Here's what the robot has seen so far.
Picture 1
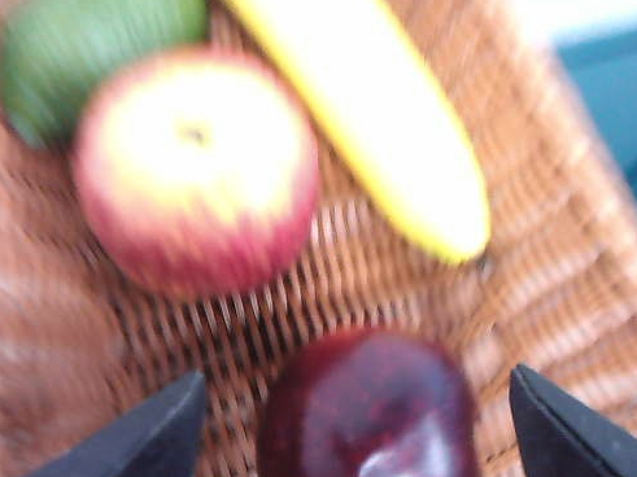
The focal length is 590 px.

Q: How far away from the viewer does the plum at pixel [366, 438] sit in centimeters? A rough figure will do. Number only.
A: 14
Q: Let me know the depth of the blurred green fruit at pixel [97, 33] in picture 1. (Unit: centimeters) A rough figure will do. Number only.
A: 19
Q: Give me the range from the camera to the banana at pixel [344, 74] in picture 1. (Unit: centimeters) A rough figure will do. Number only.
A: 19
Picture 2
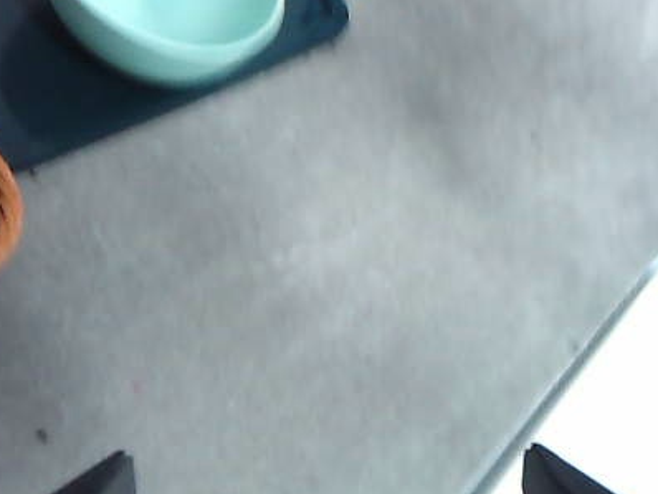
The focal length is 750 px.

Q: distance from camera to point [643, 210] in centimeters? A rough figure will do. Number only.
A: 58
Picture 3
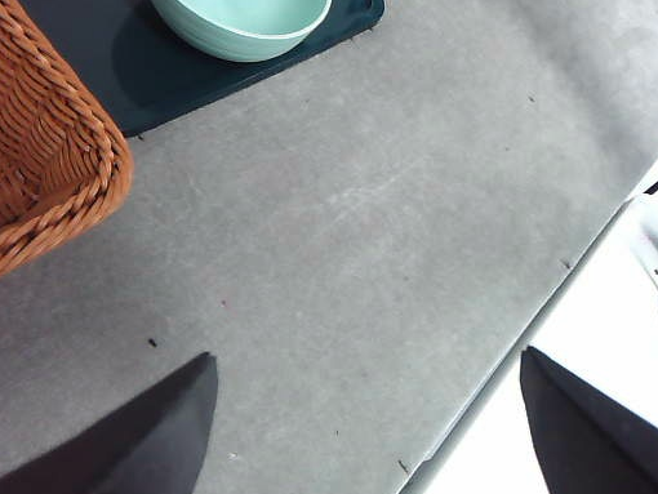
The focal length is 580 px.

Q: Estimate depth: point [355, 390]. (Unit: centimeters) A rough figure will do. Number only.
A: 35
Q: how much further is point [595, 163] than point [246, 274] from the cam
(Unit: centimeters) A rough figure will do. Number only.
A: 18
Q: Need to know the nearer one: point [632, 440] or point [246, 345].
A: point [632, 440]
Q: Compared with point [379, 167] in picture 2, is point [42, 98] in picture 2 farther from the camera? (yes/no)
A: No
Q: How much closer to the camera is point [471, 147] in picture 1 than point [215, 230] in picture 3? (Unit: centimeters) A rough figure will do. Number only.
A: 14
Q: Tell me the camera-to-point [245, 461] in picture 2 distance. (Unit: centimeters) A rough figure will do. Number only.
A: 34
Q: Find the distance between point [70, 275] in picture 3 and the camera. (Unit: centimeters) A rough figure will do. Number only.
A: 31
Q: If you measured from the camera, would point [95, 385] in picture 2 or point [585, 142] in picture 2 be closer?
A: point [95, 385] in picture 2
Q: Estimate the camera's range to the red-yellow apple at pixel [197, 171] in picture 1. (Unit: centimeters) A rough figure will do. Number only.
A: 16
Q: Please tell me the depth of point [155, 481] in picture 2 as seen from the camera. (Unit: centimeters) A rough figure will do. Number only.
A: 32
